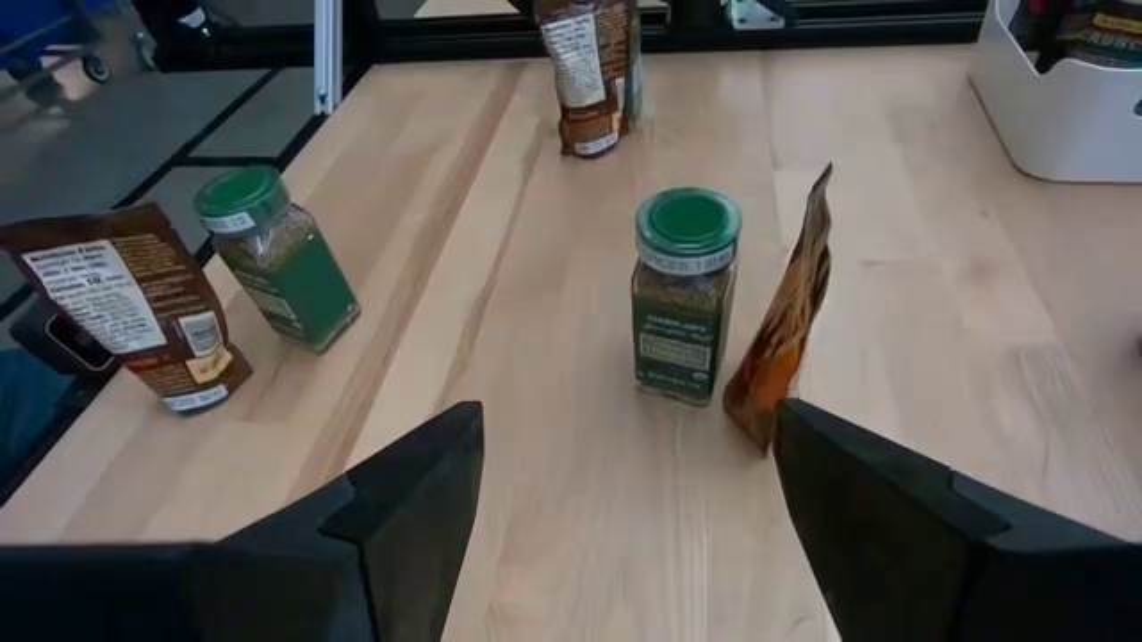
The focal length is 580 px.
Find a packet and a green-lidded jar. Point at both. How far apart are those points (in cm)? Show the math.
Packet: at (109, 264), depth ≈ 28.5 cm
Green-lidded jar: at (272, 246), depth ≈ 30.5 cm
Difference in the image plane ≈ 7.3 cm
Depth difference = 30.5 - 28.5 = 2.0 cm
Straight-line distance = √(difference in the image plane² + depth difference²) = √(7.3² + 2.0²) = 7.6 cm
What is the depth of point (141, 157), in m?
2.196
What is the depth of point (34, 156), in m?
2.297
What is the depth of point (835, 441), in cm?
8.5
